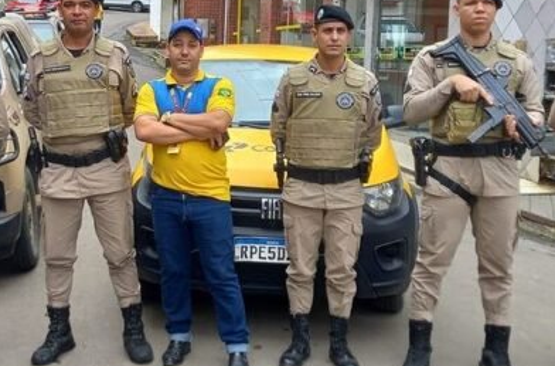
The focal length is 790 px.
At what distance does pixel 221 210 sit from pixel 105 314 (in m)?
1.32

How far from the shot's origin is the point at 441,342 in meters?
4.65

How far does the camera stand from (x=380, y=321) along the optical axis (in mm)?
4864

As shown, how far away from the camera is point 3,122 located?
4.00 metres

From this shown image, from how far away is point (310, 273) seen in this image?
4117mm

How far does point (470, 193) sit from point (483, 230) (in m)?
0.20

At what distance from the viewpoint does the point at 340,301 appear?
13.6 feet

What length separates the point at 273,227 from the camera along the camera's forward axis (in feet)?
14.4

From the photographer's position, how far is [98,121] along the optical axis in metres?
3.93

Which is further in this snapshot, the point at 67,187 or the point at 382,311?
the point at 382,311

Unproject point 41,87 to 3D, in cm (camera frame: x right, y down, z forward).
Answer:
(-121, -49, 392)

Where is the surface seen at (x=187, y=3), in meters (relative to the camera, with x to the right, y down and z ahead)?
(-3.80, -7.60, 32.96)

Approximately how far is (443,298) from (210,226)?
2177 millimetres

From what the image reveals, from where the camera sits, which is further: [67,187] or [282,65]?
[282,65]

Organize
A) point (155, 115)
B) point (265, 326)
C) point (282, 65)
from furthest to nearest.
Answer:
point (282, 65) → point (265, 326) → point (155, 115)

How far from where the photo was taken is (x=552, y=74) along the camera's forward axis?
9.58 metres

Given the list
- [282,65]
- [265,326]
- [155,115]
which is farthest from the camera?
[282,65]

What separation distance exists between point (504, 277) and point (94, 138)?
216 centimetres

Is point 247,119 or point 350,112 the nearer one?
point 350,112

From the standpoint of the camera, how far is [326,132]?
13.2 feet

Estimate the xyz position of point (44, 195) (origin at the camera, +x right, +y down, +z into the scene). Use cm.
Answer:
(-121, 7, 401)

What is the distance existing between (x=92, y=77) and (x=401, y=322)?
7.66 feet

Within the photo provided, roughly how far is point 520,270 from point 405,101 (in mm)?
2831
